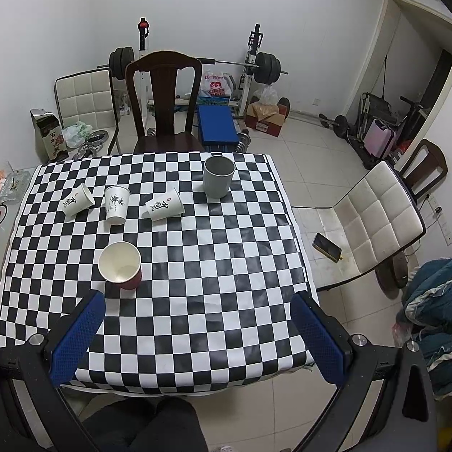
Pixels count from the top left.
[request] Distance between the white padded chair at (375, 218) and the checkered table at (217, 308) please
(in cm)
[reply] Straight line: 86.8 centimetres.
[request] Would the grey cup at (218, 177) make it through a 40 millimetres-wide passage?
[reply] no
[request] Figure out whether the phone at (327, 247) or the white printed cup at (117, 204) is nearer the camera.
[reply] The nearer one is the white printed cup.
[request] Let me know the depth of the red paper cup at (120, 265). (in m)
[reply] Around 0.441 metres.
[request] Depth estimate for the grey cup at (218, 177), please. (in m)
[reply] 0.572 metres or so.
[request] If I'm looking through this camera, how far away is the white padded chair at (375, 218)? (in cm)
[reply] Maybe 78.9 centimetres.
